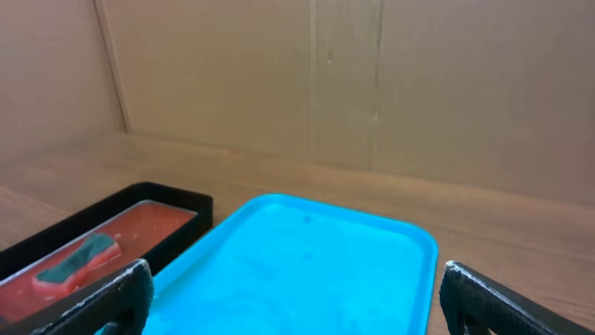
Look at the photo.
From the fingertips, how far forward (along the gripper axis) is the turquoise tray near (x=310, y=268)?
22.4 centimetres
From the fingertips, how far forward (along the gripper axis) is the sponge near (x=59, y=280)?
19.3 centimetres
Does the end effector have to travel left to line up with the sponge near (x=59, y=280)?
Yep
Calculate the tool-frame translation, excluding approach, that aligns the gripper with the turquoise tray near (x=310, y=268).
1.9 centimetres right, 20.7 centimetres down
